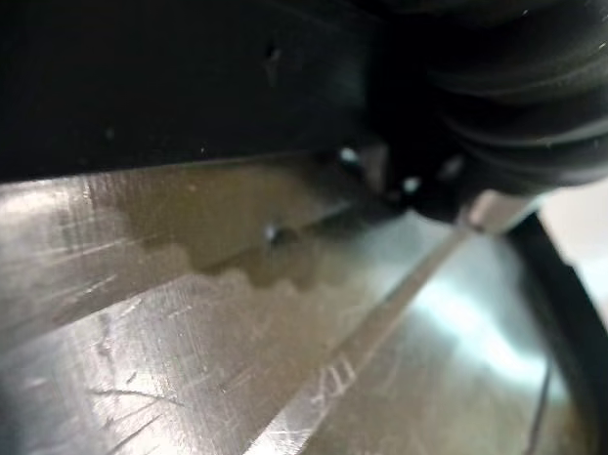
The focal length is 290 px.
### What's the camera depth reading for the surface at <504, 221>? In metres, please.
approx. 0.092m

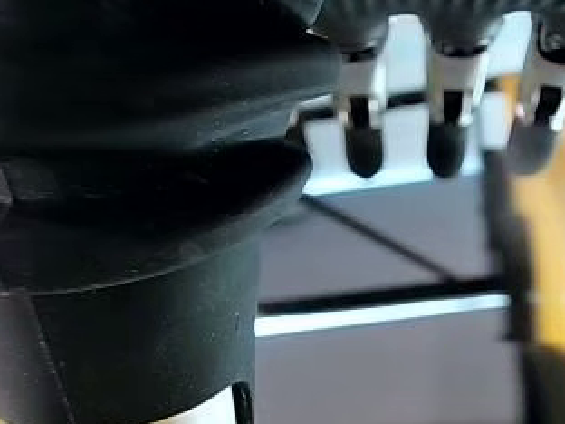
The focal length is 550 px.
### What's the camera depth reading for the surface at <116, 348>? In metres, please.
approx. 0.071m

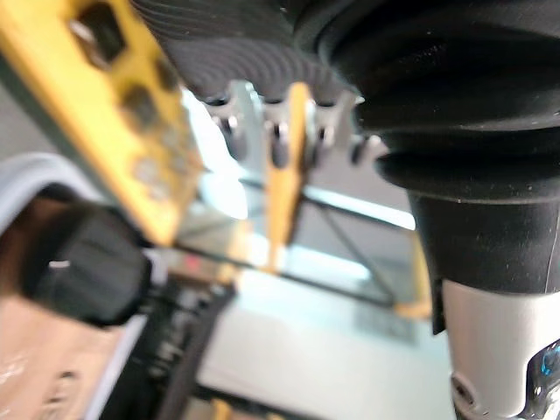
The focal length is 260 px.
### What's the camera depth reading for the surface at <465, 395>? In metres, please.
approx. 0.101m

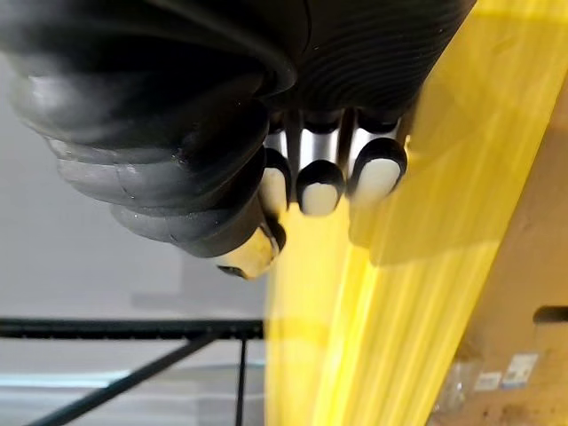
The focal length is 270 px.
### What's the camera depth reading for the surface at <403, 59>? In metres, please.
approx. 0.066m

